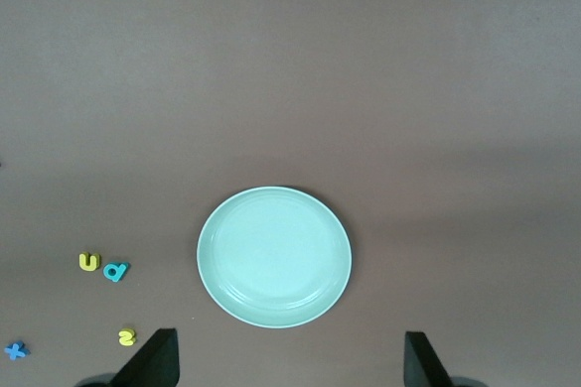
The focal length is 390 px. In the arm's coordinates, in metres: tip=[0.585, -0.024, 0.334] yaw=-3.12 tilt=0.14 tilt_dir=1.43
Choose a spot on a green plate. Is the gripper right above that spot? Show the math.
Green plate: at (273, 257)
Where the gripper would land: (314, 181)
Gap right in the picture ≈ -0.056 m
Gap up in the picture ≈ -0.104 m
Picture right, in the arm's axes = (cos(yaw), sin(yaw)) = (cos(-3.12), sin(-3.12)) = (-1.000, -0.022)
Picture up, in the arm's axes = (-sin(yaw), cos(yaw)) = (0.022, -1.000)
Move = gap right × picture right + gap up × picture up = -0.056 × (-1.000, -0.022) + (-0.104) × (0.022, -1.000) = (0.054, 0.105) m
New position = tip + move = (0.585, -0.024) + (0.054, 0.105) = (0.639, 0.081) m
Distance to move = √(0.054² + 0.105²) = 0.118 m
Lined up (within 0.02 m)? 0.118 ≥ 0.02, so no
